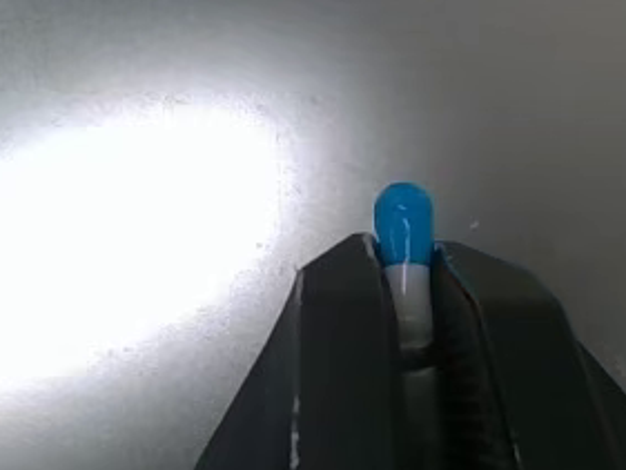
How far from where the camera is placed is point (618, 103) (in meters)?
0.112

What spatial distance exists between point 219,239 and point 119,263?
12 millimetres

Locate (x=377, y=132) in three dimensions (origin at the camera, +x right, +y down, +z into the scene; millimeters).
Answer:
(8, -13, 110)

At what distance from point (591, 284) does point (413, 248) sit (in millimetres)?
23

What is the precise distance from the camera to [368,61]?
0.113m

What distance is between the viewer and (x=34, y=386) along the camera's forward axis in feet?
0.325

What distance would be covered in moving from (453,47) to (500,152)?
0.053 feet

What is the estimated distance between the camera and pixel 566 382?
0.070m

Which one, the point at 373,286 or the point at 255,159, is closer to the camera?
the point at 373,286

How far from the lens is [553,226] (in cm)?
10.6

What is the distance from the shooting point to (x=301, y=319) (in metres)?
0.077

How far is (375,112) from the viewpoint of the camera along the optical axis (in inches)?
4.36

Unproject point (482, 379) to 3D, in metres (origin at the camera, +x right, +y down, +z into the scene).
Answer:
(0.014, 0.012, 0.072)

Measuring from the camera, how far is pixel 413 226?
10.1cm

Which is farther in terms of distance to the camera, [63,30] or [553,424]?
[63,30]

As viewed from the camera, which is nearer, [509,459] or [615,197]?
[509,459]

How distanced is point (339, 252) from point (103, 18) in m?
0.049

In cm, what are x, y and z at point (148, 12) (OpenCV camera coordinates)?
(-2.2, -3.0, 11.5)

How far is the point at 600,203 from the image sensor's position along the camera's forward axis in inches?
4.20

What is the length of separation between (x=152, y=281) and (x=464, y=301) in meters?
0.040
